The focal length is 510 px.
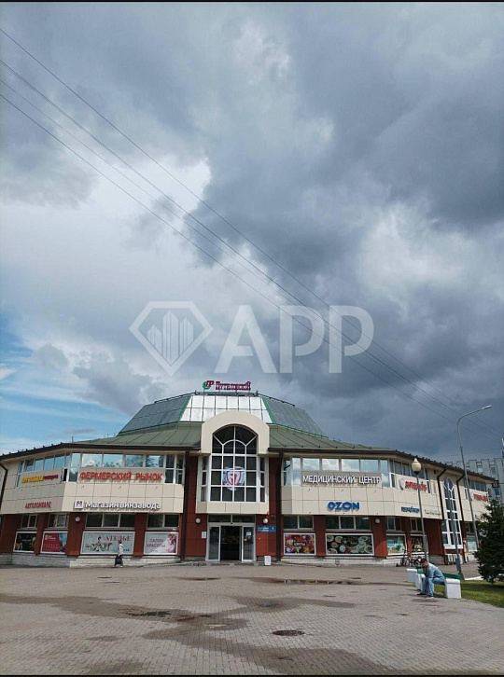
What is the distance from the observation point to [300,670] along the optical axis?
9.08 metres

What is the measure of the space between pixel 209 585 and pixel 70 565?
56.5ft

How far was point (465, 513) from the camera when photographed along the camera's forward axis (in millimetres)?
52219

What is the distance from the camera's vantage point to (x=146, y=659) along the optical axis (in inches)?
374

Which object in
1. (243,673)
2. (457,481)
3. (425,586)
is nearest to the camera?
(243,673)

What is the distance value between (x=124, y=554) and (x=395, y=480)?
2115 cm

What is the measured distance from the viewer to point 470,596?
20312 mm

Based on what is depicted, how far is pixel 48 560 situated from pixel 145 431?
15.2 metres

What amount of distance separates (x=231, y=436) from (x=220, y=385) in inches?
499

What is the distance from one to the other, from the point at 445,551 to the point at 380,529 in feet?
36.1

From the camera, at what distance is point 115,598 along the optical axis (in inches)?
714

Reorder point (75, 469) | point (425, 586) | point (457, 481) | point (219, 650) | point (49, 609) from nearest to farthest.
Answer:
point (219, 650) < point (49, 609) < point (425, 586) < point (75, 469) < point (457, 481)

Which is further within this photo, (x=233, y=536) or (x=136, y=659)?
(x=233, y=536)

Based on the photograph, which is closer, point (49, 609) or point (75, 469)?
point (49, 609)

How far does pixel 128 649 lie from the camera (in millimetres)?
10281

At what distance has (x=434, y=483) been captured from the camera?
4644 cm

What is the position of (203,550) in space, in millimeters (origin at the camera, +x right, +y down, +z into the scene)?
(-3588, 15548, 37094)

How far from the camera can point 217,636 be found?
11695 millimetres

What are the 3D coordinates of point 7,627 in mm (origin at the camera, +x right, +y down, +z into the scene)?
(-6106, 7199, 12625)

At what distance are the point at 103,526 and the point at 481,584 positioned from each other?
25.0 m

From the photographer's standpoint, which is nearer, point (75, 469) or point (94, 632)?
point (94, 632)

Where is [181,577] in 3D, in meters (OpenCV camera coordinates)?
(-3.65, 12.38, 26.20)

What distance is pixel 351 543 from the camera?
3812 cm
